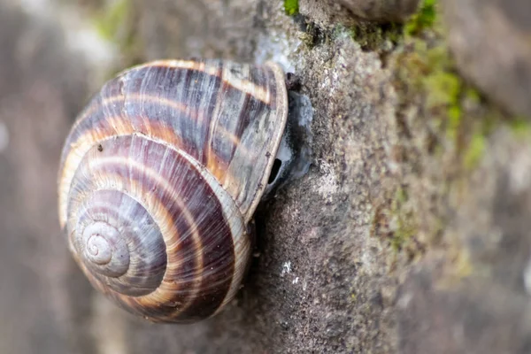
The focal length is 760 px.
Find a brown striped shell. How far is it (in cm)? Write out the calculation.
Pixel: (172, 182)
Edges: (124, 306), (218, 60)
Size in the image = √((218 − 124)² + (306 − 60)²) = 263 px
Real size ≈ 3.5 cm
Depth = focal length × real size ÷ size in the image = 760 × 3.5 ÷ 263 = 10.1 cm
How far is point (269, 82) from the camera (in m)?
0.104
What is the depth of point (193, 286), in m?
0.102
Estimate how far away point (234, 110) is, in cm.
10.1
